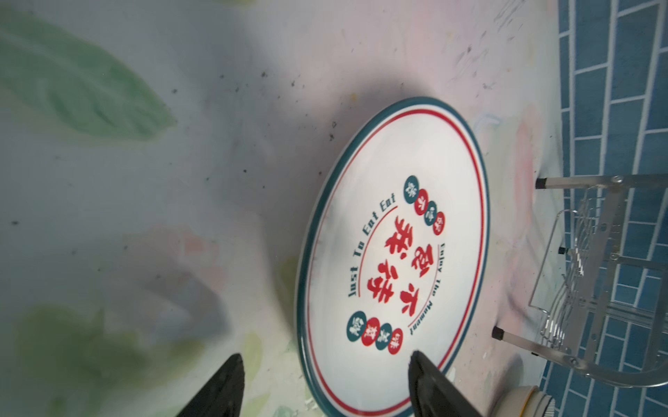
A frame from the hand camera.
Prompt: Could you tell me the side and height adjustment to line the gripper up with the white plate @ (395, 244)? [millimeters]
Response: 48 mm right and 2 mm up

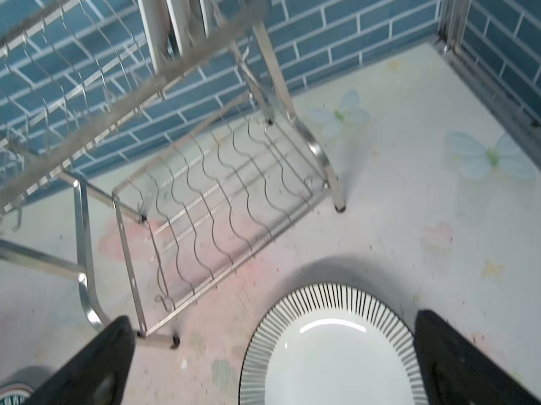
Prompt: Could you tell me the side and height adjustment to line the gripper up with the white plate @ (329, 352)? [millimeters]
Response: 72 mm right and 251 mm down

